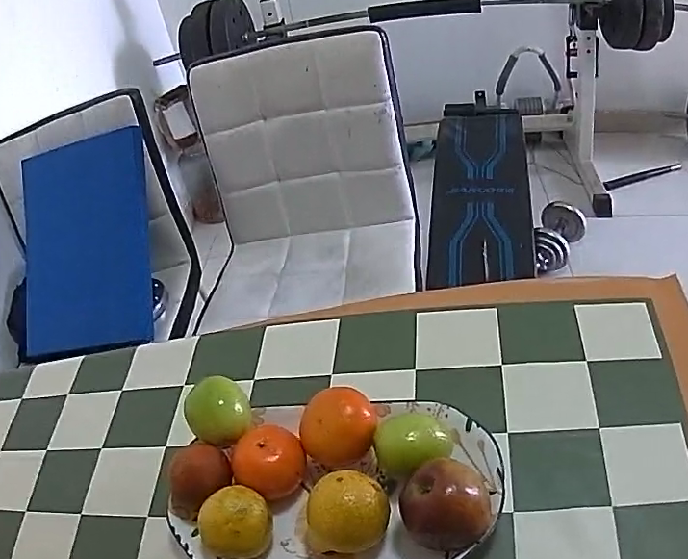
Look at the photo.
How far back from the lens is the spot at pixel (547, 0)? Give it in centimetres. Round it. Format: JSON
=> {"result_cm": 165}
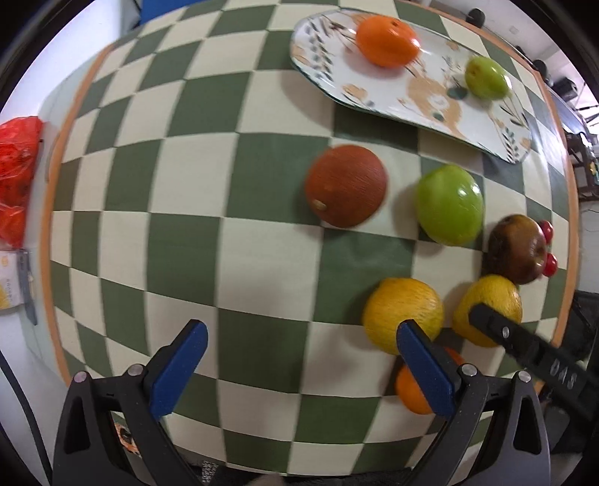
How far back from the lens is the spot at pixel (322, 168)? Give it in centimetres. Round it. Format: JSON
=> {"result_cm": 13}
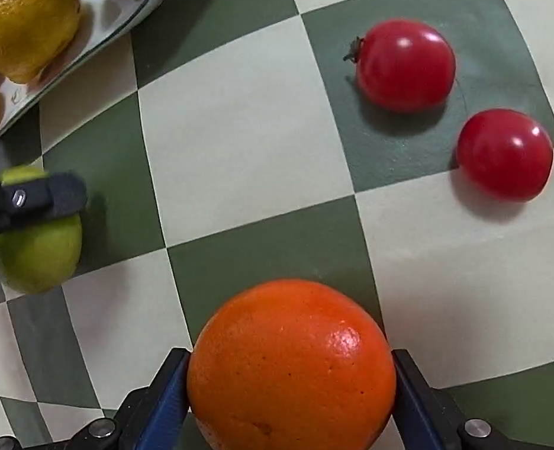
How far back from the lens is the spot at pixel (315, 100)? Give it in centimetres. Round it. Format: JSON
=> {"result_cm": 12}
